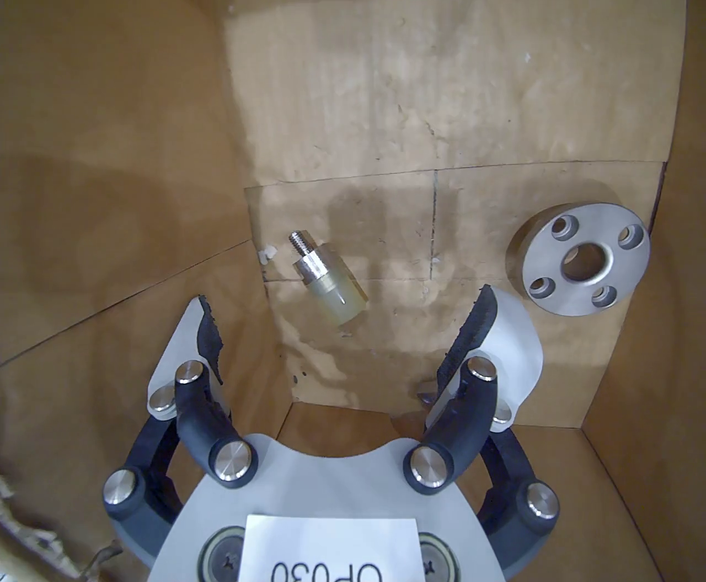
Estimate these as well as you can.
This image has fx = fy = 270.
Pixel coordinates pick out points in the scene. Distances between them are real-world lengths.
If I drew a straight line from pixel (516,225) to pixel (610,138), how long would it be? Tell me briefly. Around 17.2 centimeters, point to point.
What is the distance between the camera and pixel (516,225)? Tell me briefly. 41.4 centimeters, roughly.
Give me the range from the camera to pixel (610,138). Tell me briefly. Looks like 33.4 centimeters.
